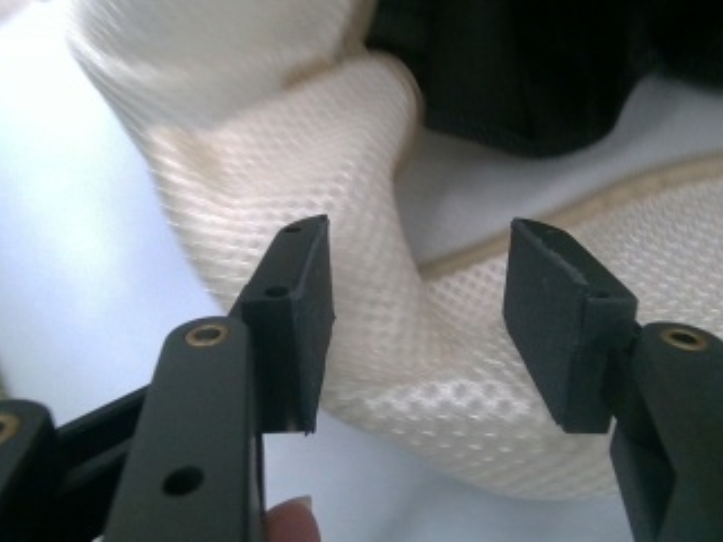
### distance from camera to the point at [98, 114] (cm)? Round it.
24 cm

### distance from camera to the point at [534, 84] (cm)? Round it.
17 cm

### distance from camera to the point at [448, 299] (cm)? Round it.
15 cm

### distance from camera to the point at [218, 263] (cm)? Round it.
11 cm

